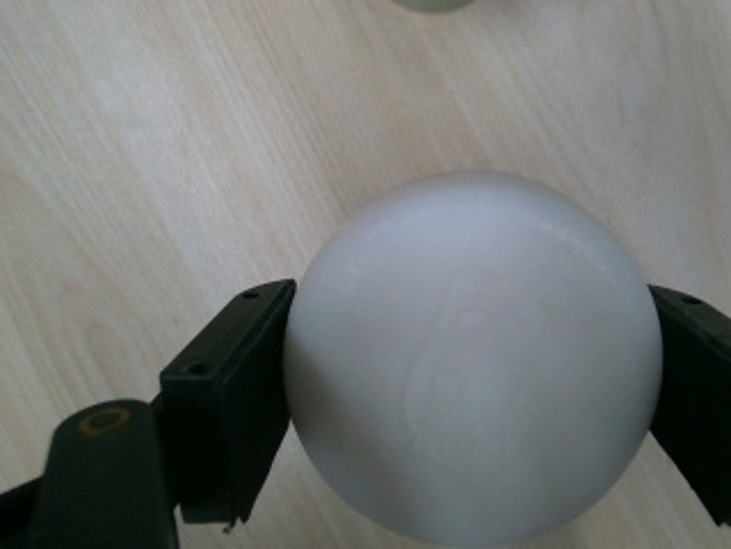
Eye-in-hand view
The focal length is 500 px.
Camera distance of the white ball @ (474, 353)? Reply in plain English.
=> 7.0 centimeters.
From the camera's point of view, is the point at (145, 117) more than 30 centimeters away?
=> No.
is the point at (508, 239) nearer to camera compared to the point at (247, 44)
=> Yes.
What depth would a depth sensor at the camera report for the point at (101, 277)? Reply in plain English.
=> Roughly 15.7 centimeters.
